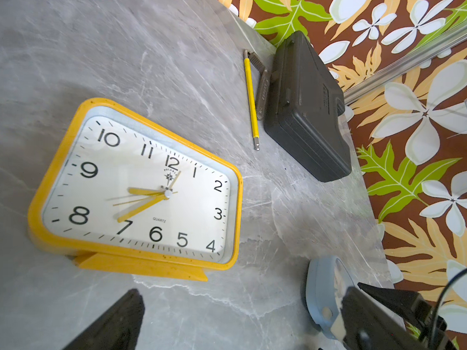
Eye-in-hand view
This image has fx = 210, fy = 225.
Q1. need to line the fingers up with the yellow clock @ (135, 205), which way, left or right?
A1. left

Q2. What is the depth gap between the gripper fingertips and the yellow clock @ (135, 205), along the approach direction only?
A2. 69 millimeters

